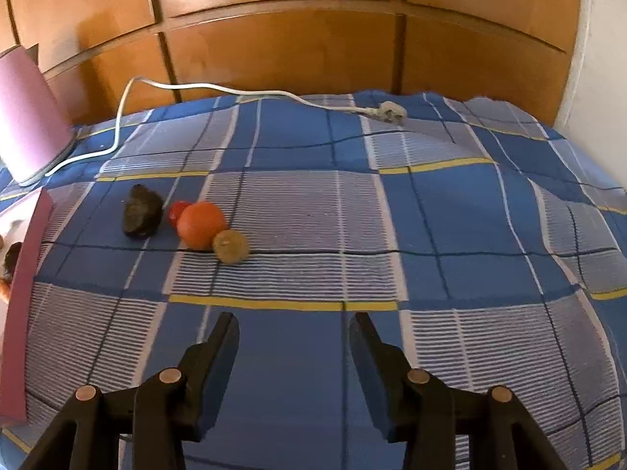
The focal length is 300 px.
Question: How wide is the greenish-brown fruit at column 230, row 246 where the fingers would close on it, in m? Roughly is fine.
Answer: 0.03 m

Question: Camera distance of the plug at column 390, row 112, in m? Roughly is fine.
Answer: 0.34 m

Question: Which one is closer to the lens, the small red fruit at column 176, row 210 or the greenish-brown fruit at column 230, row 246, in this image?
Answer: The greenish-brown fruit

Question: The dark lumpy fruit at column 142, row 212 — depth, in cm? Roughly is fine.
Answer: 23 cm

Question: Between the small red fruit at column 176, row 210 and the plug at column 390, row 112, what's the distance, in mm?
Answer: 283 mm

